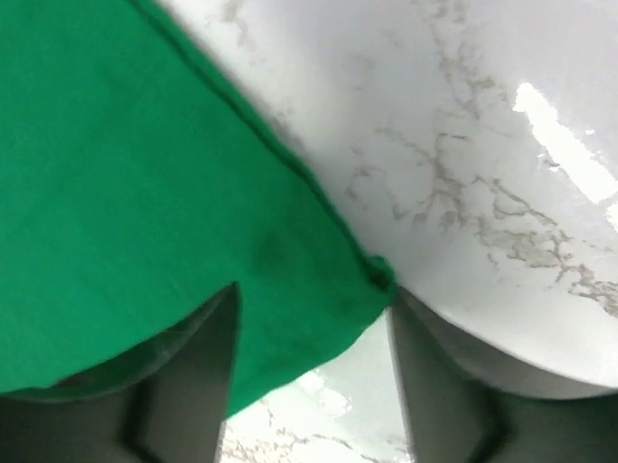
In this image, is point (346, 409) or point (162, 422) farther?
point (346, 409)

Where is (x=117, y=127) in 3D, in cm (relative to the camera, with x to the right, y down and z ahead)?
(-6.9, -3.7, 15.8)

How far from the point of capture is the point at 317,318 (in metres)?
0.161

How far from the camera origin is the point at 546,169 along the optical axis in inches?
4.84

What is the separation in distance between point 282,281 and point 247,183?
38 mm

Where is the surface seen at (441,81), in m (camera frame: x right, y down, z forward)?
(0.037, -0.042, 0.123)

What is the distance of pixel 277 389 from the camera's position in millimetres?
183

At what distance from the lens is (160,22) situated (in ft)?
0.460

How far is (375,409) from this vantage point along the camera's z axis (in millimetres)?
172

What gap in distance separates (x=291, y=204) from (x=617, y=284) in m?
0.104

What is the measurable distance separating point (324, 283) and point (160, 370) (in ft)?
0.268

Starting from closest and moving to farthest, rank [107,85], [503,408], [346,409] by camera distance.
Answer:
[503,408] < [107,85] < [346,409]

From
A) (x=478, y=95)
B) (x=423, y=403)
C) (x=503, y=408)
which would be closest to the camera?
(x=503, y=408)

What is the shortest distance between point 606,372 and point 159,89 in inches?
6.87

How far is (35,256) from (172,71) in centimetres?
11.0

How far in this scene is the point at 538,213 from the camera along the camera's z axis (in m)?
0.128

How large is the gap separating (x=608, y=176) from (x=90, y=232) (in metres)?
0.183

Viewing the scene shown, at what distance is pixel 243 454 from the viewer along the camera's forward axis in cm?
20.4

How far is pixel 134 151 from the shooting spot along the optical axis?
0.160 m

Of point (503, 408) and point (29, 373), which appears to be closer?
point (503, 408)

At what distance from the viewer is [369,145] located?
0.135 meters

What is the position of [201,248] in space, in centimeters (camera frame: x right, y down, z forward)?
(-4.0, 0.6, 16.6)

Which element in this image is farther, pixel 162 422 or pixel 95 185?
pixel 95 185
